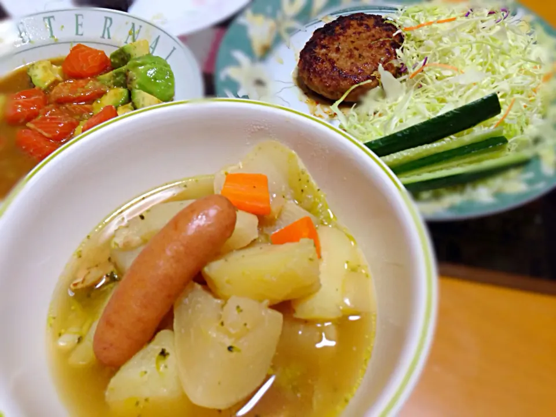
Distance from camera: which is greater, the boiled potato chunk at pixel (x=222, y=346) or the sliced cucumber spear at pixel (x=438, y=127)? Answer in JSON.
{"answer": "sliced cucumber spear"}
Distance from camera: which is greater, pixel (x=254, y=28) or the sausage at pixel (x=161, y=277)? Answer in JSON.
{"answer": "pixel (x=254, y=28)"}
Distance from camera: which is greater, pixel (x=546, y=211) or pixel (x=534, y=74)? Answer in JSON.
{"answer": "pixel (x=534, y=74)"}
